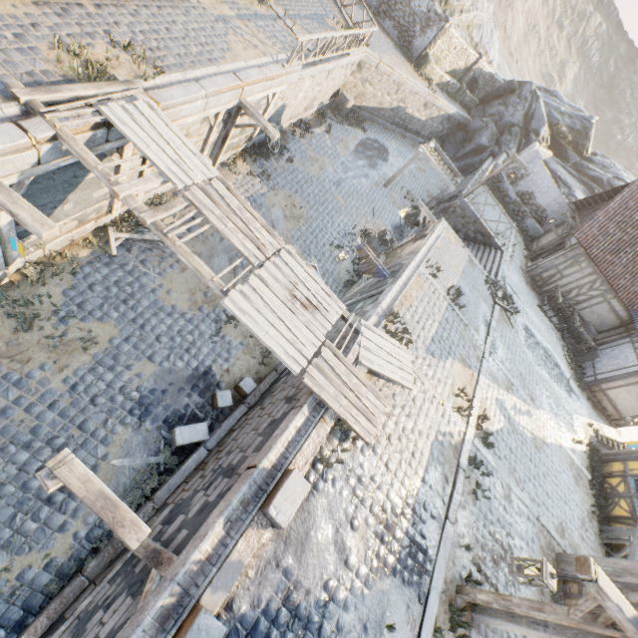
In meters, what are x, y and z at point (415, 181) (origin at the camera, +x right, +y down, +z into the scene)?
(7.18, -10.23, 23.81)

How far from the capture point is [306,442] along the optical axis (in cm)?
579

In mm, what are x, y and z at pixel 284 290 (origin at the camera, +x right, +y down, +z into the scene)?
(-742, -613, 6879)

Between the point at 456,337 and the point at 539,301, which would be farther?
the point at 539,301

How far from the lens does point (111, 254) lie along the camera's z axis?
8555mm

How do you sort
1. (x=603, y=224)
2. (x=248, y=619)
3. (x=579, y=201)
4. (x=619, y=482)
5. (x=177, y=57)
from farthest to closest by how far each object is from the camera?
(x=579, y=201), (x=603, y=224), (x=619, y=482), (x=177, y=57), (x=248, y=619)

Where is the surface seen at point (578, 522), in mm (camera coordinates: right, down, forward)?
(8681, 6815, 10664)

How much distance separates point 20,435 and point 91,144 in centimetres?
577

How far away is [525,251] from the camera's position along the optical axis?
21312 mm

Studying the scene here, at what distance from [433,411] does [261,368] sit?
5073 millimetres

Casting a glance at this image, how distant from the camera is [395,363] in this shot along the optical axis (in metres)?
8.20

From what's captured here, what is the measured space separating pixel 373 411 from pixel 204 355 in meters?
4.91

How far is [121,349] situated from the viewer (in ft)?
25.5

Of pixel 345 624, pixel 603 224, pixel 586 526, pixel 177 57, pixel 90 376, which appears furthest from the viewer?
pixel 603 224

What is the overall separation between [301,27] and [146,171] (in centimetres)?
1151

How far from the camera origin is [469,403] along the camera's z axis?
32.0 feet

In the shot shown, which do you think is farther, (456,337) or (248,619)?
(456,337)

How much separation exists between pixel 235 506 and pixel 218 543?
0.48 metres

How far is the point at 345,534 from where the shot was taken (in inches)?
223

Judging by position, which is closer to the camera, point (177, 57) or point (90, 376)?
point (90, 376)

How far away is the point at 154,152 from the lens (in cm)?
634

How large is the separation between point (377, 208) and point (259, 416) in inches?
580

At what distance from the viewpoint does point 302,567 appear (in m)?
5.03
